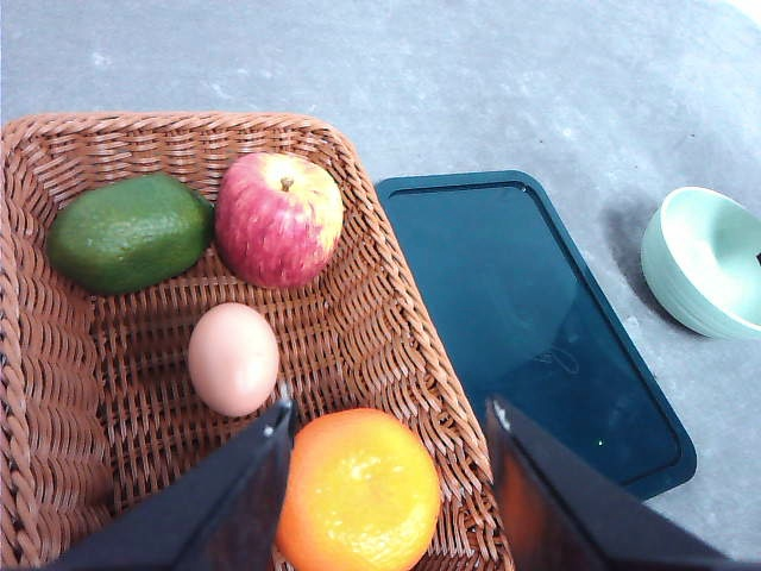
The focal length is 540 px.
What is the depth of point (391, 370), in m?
0.299
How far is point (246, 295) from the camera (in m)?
0.327
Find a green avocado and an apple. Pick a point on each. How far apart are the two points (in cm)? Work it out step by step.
Green avocado: pixel (131, 232), depth ~ 26.7 cm
Apple: pixel (278, 219), depth ~ 27.9 cm
Gap in the image plane ~ 7.0 cm
Depth gap = 27.9 - 26.7 = 1.2 cm
Distance = sqrt(gap in the image plane**2 + depth gap**2) = sqrt(7.0**2 + 1.2**2) = 7.1 cm
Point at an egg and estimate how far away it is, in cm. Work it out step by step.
Pixel: (233, 359)
Edges: (233, 303), (233, 415)
Size in the image = 415 - 303 = 112 px
True size ~ 5.6 cm
Distance = focal length * true size / size in the image = 540 * 5.6 / 112 = 27.0 cm
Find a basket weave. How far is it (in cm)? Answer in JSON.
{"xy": [107, 421], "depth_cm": 26.4}
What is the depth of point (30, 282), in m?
0.248
